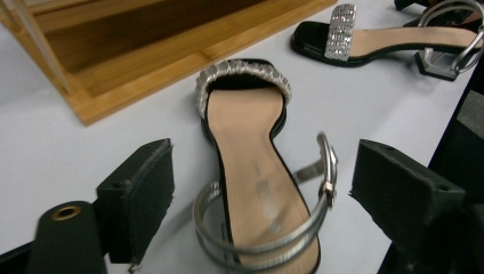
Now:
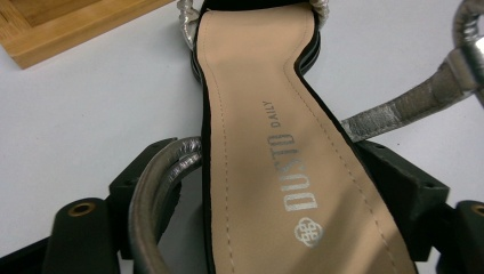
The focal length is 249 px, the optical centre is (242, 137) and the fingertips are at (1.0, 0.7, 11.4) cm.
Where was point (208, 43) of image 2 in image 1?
[215, 115]
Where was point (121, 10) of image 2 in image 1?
[152, 86]
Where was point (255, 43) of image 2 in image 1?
[244, 117]
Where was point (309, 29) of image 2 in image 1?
[279, 107]
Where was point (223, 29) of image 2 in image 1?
[224, 104]
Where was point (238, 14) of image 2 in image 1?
[233, 93]
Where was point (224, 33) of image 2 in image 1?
[224, 108]
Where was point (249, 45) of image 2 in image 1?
[241, 118]
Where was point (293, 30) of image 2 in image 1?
[269, 107]
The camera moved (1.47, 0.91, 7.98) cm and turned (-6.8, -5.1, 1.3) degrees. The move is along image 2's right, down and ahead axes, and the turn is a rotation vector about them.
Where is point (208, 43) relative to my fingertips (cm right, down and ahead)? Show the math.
Match in image 1: (215, 115)
Lens distortion: small
With the camera's turn undone = (215, 115) rotated by (6.8, 5.1, -1.3) degrees = (236, 85)
Disparity in y = 85 - 43 = 42 px
Pixels from centre = 85 - 137 = -52 px
Depth = (focal length * move down - pixels from centre * move ahead) / disparity = (249 * 0.91 - (-52) * 7.98) / 42 = (226.59 - (-414.96)) / 42 = 641.55 / 42 = 15.3 cm
Right of the camera = (x - centre x) * depth / focal length = (208 - 242) * 15.3 / 249 = -2.1 cm
Down from the camera = (y - centre y) * depth / focal length = (43 - 137) * 15.3 / 249 = -5.8 cm
Offset = (right, down, depth) - fingertips = (-2.1, -5.8, 15.3) - (1.0, 0.7, 11.4) = (-3.1, -6.5, 3.9) cm
Between the fingers? no
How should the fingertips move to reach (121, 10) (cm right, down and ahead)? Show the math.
Match in image 1: (152, 86)
Lens distortion: small
With the camera's turn undone = (152, 86) rotated by (6.8, 5.1, -1.3) degrees = (173, 58)
Disparity in x = 173 - 121 = 52 px
Pixels from centre = 173 - 242 = -69 px
Depth = (focal length * move right - pixels from centre * move ahead) / disparity = (249 * 1.47 - (-69) * 7.98) / 52 = (366.03 - (-550.62)) / 52 = 916.65 / 52 = 17.6 cm
Right of the camera = (x - centre x) * depth / focal length = (121 - 242) * 17.6 / 249 = -8.6 cm
Down from the camera = (y - centre y) * depth / focal length = (10 - 137) * 17.6 / 249 = -9.0 cm
Offset = (right, down, depth) - fingertips = (-8.6, -9.0, 17.6) - (1.0, 0.7, 11.4) = (-9.6, -9.7, 6.2) cm
Between the fingers? no
